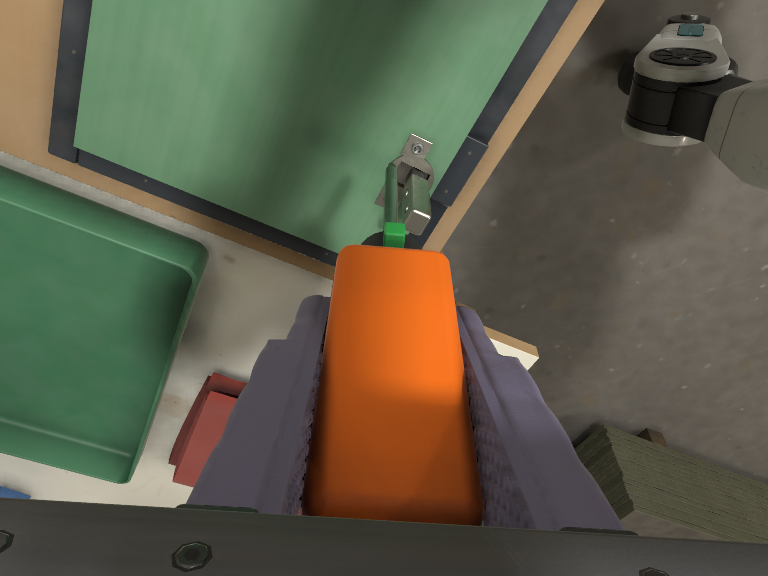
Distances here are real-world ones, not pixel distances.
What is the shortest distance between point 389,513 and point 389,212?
15.9cm

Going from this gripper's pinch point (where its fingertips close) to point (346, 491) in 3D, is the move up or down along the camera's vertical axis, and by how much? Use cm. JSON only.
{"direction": "down", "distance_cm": 2.9}

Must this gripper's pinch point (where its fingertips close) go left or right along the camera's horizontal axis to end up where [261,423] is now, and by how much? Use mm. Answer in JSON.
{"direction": "left", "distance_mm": 27}

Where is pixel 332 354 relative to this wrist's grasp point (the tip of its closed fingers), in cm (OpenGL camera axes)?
(-1.6, -0.3, 5.4)

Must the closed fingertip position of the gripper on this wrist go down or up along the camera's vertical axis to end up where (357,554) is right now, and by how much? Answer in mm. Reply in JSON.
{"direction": "down", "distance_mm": 18}

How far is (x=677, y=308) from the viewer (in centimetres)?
155.8

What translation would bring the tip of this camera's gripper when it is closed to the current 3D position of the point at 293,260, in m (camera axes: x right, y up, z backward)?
(-0.083, 0.041, -0.285)

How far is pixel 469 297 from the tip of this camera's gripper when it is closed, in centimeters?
136.9

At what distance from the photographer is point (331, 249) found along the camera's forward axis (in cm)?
45.8

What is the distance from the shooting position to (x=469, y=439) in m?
0.135

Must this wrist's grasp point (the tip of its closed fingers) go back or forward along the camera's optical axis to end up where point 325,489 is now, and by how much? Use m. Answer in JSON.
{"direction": "back", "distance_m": 0.088}

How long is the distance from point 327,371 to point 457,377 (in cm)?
3.6

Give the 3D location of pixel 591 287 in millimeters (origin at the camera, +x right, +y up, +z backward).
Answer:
(581, 1, -1521)

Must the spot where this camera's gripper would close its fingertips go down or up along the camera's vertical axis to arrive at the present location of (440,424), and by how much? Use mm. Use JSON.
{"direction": "down", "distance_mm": 18}

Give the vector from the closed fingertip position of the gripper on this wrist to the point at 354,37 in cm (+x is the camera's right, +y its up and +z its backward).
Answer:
(-2.1, 18.0, -14.8)

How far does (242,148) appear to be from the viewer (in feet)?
1.328

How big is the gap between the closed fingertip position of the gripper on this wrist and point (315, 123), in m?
0.234

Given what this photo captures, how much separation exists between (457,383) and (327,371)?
1.41 inches

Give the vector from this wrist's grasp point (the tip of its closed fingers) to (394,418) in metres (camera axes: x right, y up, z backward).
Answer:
(0.001, -0.017, 0.071)

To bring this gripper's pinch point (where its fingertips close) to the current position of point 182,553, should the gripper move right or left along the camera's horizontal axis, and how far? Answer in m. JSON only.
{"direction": "left", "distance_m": 0.026}
